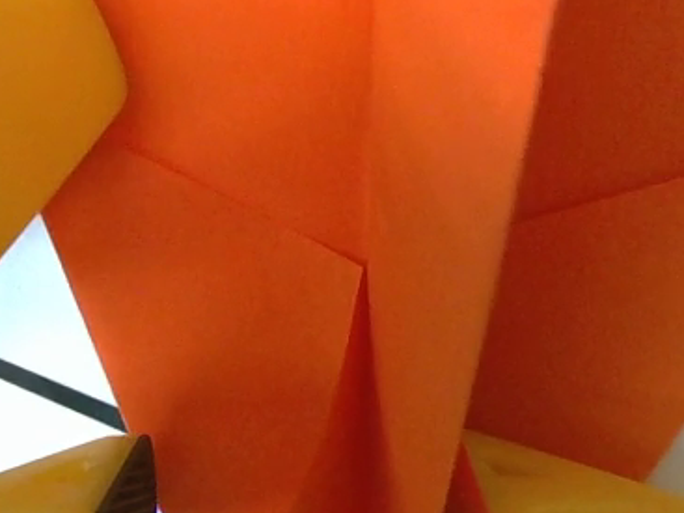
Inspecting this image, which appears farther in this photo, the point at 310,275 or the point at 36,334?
the point at 36,334

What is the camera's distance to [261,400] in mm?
90

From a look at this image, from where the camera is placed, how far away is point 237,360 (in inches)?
3.54

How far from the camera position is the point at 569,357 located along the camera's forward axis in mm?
86

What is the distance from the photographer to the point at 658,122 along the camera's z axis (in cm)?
7.7

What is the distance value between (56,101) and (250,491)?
5.3cm

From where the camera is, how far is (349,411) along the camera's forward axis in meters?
0.09

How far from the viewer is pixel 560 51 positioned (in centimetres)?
7.7

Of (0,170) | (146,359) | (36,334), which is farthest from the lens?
(36,334)

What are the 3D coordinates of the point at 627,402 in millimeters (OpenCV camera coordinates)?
(31, 16, 86)

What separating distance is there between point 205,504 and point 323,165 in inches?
1.84

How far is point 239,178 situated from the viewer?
0.09 metres

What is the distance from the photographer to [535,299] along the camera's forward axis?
8.5cm

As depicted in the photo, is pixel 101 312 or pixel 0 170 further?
pixel 101 312

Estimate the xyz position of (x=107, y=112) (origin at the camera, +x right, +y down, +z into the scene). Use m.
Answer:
(-0.027, -0.016, 0.082)

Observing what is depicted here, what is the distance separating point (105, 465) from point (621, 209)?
62mm

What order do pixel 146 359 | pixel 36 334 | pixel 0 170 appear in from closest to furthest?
1. pixel 0 170
2. pixel 146 359
3. pixel 36 334

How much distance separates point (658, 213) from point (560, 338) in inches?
0.68

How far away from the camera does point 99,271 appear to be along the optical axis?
0.302ft

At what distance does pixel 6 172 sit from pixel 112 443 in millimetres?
34

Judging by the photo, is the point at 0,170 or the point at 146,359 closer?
the point at 0,170

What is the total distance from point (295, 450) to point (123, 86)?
48 millimetres

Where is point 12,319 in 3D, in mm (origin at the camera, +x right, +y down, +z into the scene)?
(-60, 12, 129)
